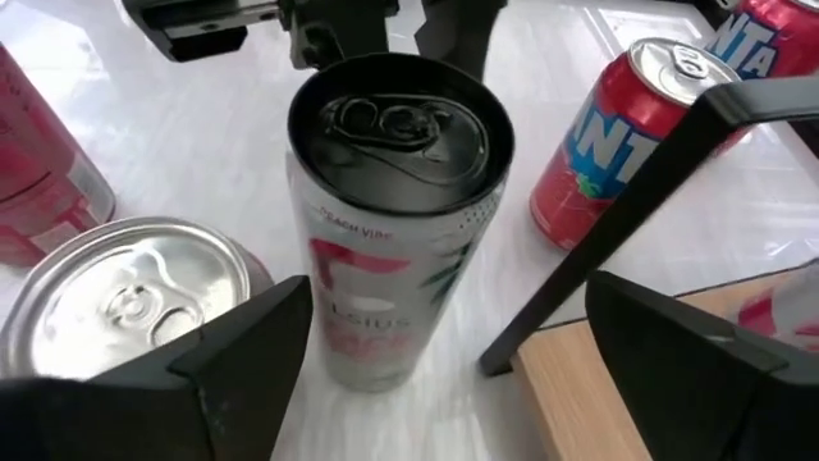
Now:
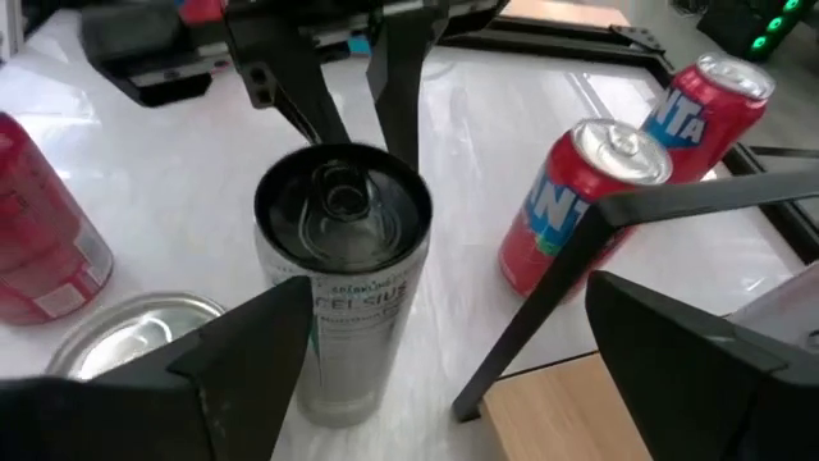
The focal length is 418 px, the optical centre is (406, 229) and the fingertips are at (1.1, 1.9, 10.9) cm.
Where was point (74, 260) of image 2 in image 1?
[70, 196]
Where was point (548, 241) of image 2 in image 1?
[592, 182]
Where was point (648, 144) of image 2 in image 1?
[717, 68]
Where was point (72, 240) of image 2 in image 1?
[65, 173]
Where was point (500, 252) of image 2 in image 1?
[533, 199]
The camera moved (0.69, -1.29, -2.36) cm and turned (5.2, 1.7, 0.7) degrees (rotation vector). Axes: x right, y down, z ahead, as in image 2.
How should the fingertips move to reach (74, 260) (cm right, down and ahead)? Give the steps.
Same point in image 1: (70, 196)
Lens distortion: small
Without the rotation = (70, 196) rotated by (-5.2, -1.7, -0.7) degrees = (50, 238)
Shift in x = 50 - 74 = -24 px
Pixels from centre = 50 - 406 = -356 px
Depth = (focal length * move right - pixels from centre * move ahead) / shift = (418 * 0.69 - (-356) * (-2.36)) / (-24) = (288.42 - 840.16) / (-24) = -551.74 / (-24) = 23.0 cm
Right of the camera ~ -18.5 cm
Down from the camera ~ 1.7 cm
Offset = (right, down, depth) - fingertips = (-18.5, 1.7, 23.0) - (1.1, 1.9, 10.9) = (-19.6, -0.2, 12.1) cm
Would closing now pinch that exact spot? no
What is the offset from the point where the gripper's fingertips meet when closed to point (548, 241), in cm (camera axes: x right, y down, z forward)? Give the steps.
Same point in image 1: (592, 182)
Lens distortion: small
Without the rotation = (592, 182) rotated by (-5.2, -1.7, -0.7) degrees = (576, 218)
Shift in x = 576 - 548 = 28 px
Pixels from centre = 576 - 406 = 170 px
Depth = (focal length * move right - pixels from centre * move ahead) / shift = (418 * 0.69 - 170 * (-2.36)) / 28 = (288.42 - (-401.2)) / 28 = 689.62 / 28 = 24.6 cm
Right of the camera = (x - centre x) * depth / focal length = (548 - 406) * 24.6 / 418 = 8.4 cm
Down from the camera = (y - centre y) * depth / focal length = (241 - 229) * 24.6 / 418 = 0.7 cm
Offset = (right, down, depth) - fingertips = (8.4, 0.7, 24.6) - (1.1, 1.9, 10.9) = (7.3, -1.2, 13.7) cm
Would closing now pinch that exact spot? no
